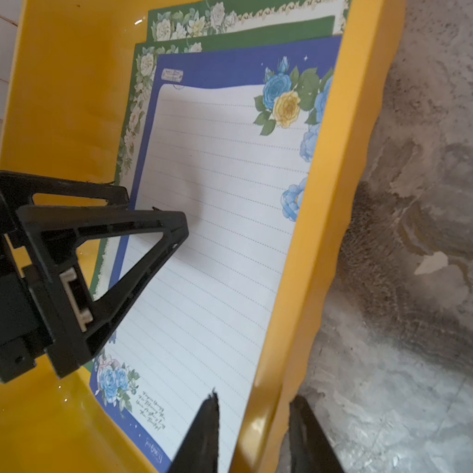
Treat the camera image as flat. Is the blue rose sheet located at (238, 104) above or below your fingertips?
The blue rose sheet located at (238, 104) appears above the fingertips in the camera image.
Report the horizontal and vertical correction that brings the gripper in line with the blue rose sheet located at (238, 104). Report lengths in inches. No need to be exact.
It needs 0 inches to the left and 3 inches up.
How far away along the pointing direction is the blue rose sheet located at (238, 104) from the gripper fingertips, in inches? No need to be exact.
5 inches from the fingertips.
